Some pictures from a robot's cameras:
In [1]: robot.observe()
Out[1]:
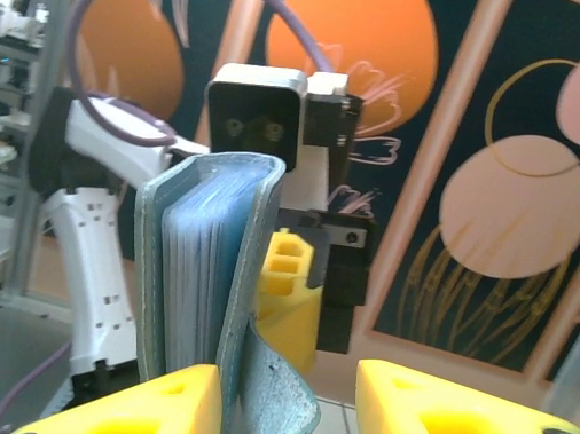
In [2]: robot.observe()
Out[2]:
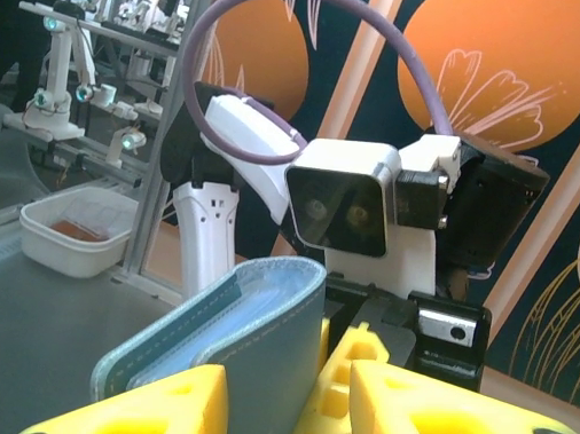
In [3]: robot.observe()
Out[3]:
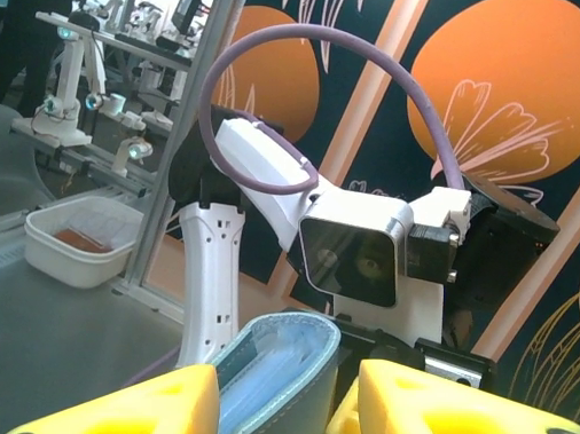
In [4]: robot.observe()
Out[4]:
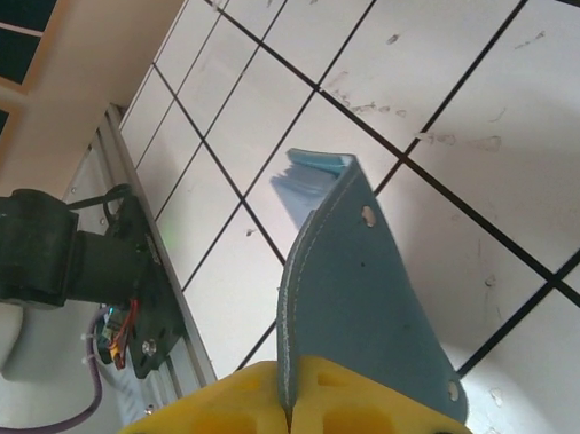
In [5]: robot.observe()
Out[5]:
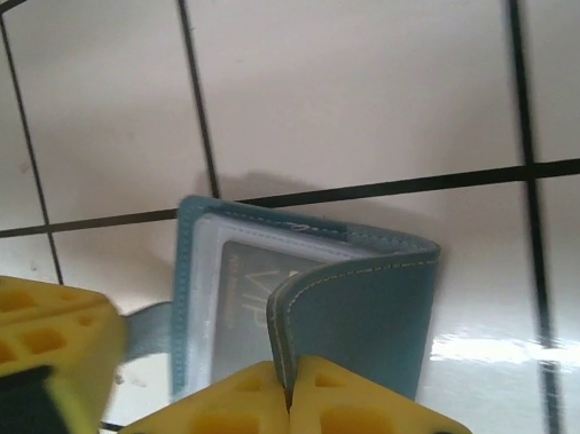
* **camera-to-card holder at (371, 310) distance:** 0.119 m
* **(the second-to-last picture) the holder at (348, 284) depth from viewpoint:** 0.118 m
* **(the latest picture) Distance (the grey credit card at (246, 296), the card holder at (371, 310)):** 0.038 m
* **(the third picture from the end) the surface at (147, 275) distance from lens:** 0.829 m
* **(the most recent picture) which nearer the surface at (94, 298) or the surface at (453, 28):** the surface at (453, 28)
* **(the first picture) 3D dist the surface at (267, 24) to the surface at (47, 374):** 0.597 m
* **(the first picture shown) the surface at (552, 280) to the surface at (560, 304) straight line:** 0.051 m
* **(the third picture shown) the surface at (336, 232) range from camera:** 0.183 m
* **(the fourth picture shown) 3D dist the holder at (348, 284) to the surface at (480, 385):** 0.113 m
